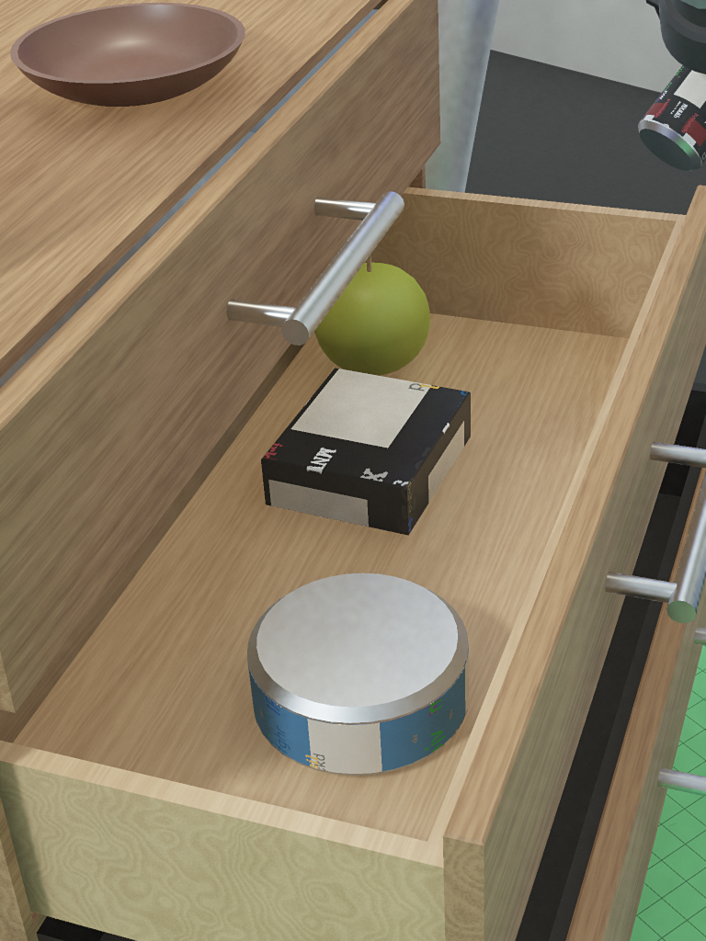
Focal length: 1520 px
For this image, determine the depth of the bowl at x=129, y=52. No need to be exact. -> Around 0.65 m
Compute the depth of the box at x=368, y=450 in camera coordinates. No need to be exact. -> Around 0.70 m
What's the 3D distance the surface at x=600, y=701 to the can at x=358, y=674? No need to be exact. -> Around 0.21 m
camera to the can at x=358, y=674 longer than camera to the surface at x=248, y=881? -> Yep
